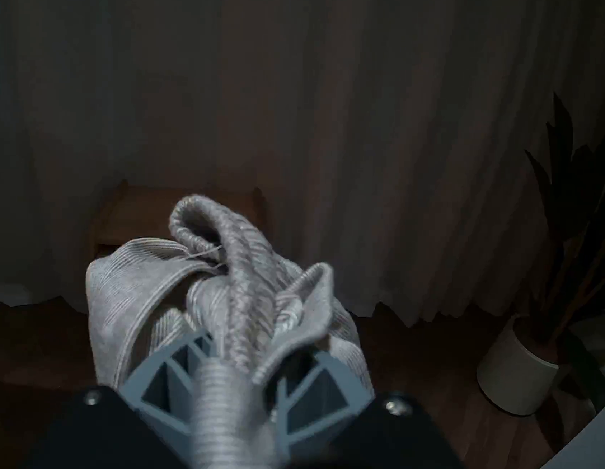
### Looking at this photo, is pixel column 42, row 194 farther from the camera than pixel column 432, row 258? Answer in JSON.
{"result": false}

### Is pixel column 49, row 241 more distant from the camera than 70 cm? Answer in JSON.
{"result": true}

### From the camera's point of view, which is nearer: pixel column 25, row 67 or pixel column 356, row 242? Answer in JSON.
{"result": "pixel column 25, row 67"}

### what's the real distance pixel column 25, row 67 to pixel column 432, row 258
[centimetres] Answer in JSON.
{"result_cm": 122.3}

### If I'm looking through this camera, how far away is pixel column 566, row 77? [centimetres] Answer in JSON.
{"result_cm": 90.1}

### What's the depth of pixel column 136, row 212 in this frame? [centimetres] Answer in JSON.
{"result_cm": 83.8}

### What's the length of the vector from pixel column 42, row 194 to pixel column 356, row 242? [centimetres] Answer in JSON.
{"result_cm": 91.0}

